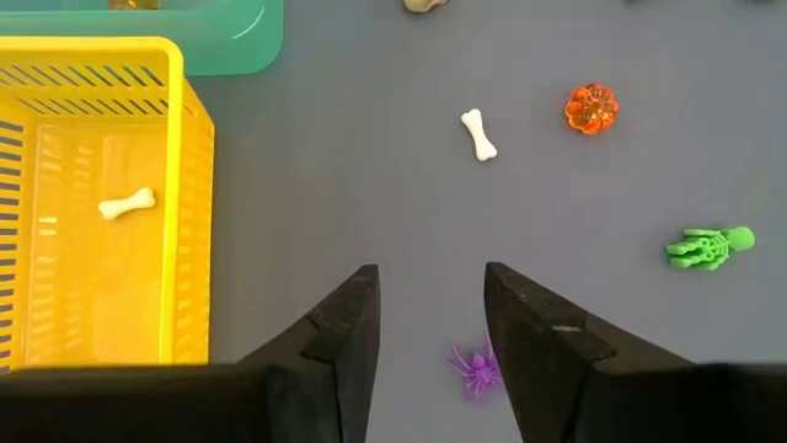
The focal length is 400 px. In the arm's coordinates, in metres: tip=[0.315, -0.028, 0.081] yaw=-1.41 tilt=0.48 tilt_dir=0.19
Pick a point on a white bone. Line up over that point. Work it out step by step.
White bone: at (127, 204)
Spot straight below the gripper: (415, 280)
Error right in the image: about -0.138 m
Error up in the image: about 0.036 m
Image right, in the arm's axes = (cos(yaw), sin(yaw)) = (cos(-1.41), sin(-1.41)) = (0.160, -0.987)
Image up, in the arm's axes = (-sin(yaw), cos(yaw)) = (0.987, 0.160)
Move = error right * image right + error up * image up = -0.138 * (0.160, -0.987) + 0.036 * (0.987, 0.160) = (0.013, 0.142) m
Goal = tip + move = (0.315, -0.028) + (0.013, 0.142) = (0.328, 0.114) m
Distance to move = sqrt(0.013^2 + 0.142^2) = 0.143 m
Lined up before the move (within 0.02 m)? 0.143 >= 0.02, so no
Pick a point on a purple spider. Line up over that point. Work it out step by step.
Purple spider: at (476, 371)
Spot straight below the gripper: (415, 280)
Error right in the image: about 0.029 m
Error up in the image: about -0.042 m
Image right, in the arm's axes = (cos(yaw), sin(yaw)) = (cos(-1.41), sin(-1.41)) = (0.160, -0.987)
Image up, in the arm's axes = (-sin(yaw), cos(yaw)) = (0.987, 0.160)
Move = error right * image right + error up * image up = 0.029 * (0.160, -0.987) + (-0.042) * (0.987, 0.160) = (-0.037, -0.035) m
Goal = tip + move = (0.315, -0.028) + (-0.037, -0.035) = (0.278, -0.063) m
Distance to move = sqrt((-0.037)^2 + (-0.035)^2) = 0.051 m
Lined up before the move (within 0.02 m)? 0.051 >= 0.02, so no
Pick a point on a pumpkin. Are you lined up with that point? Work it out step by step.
Pumpkin: at (590, 108)
Spot straight below the gripper: (415, 280)
Error right in the image: about 0.084 m
Error up in the image: about 0.082 m
Image right, in the arm's axes = (cos(yaw), sin(yaw)) = (cos(-1.41), sin(-1.41)) = (0.160, -0.987)
Image up, in the arm's axes = (-sin(yaw), cos(yaw)) = (0.987, 0.160)
Move = error right * image right + error up * image up = 0.084 * (0.160, -0.987) + 0.082 * (0.987, 0.160) = (0.094, -0.070) m
Goal = tip + move = (0.315, -0.028) + (0.094, -0.070) = (0.409, -0.098) m
Distance to move = sqrt(0.094^2 + (-0.070)^2) = 0.117 m
Lined up (within 0.02 m)? 0.117 >= 0.02, so no
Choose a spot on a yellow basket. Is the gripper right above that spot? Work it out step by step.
Yellow basket: at (86, 55)
Spot straight below the gripper: (415, 280)
Error right in the image: about -0.124 m
Error up in the image: about 0.084 m
Image right, in the arm's axes = (cos(yaw), sin(yaw)) = (cos(-1.41), sin(-1.41)) = (0.160, -0.987)
Image up, in the arm's axes = (-sin(yaw), cos(yaw)) = (0.987, 0.160)
Move = error right * image right + error up * image up = -0.124 * (0.160, -0.987) + 0.084 * (0.987, 0.160) = (0.063, 0.136) m
Goal = tip + move = (0.315, -0.028) + (0.063, 0.136) = (0.378, 0.108) m
Distance to move = sqrt(0.063^2 + 0.136^2) = 0.150 m
Lined up (within 0.02 m)? 0.150 >= 0.02, so no
